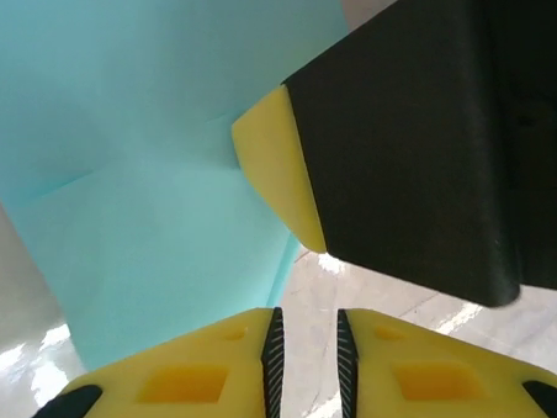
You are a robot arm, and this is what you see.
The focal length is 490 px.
Seen from the gripper's frame, the fingertips reach the sheet at (x=141, y=38) by moving 3.9 cm left, 4.7 cm up and 4.3 cm forward.
